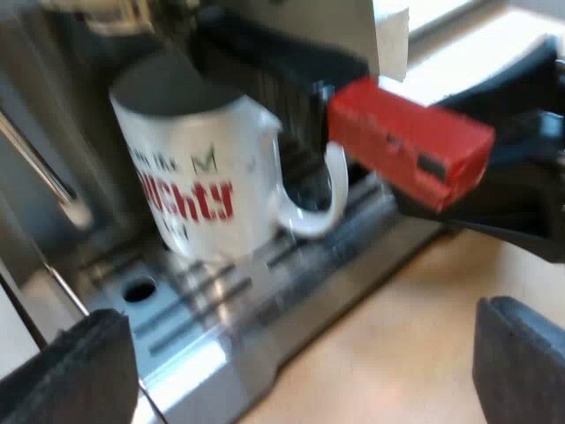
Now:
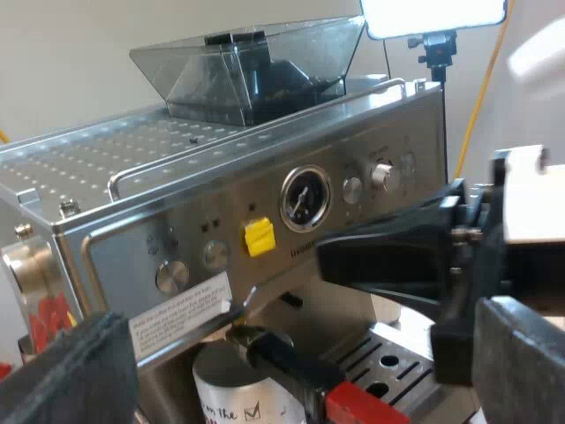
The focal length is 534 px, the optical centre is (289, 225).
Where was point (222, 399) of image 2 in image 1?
[154, 138]
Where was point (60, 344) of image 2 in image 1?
on the gripper
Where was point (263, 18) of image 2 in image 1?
out of view
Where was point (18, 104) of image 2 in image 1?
out of view
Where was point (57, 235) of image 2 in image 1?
out of view
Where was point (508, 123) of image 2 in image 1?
out of view
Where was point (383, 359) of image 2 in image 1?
hidden
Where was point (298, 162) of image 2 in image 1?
out of view
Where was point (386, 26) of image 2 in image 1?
out of view
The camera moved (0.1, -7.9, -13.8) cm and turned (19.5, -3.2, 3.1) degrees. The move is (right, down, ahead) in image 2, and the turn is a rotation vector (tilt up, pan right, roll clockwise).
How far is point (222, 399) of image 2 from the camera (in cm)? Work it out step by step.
In image 1: (154, 138)
Lens distortion: small
Without the rotation = (154, 138) rotated by (-19.5, 3.2, -3.1) degrees = (185, 328)
Parallax in y = 328 - 399 = -71 px
Pixels from centre = 328 - 225 = 103 px
Depth = (focal length * move down - pixels from centre * move ahead) / parallax = (534 * (-7.9) - 103 * (-13.8)) / (-71) = (-4218.6 - (-1421.4)) / (-71) = -2797.2 / (-71) = 39.4 cm
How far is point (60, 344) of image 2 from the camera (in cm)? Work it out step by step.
In image 1: it moves with the camera, so can't triangulate
Estimated depth: about 9.9 cm
